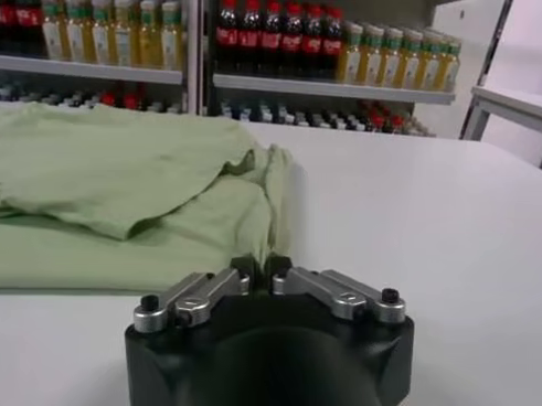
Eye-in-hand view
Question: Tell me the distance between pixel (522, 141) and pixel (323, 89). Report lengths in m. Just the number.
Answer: 1.54

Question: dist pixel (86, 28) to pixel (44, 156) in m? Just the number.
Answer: 1.04

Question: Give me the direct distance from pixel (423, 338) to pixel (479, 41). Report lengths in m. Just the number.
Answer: 1.45

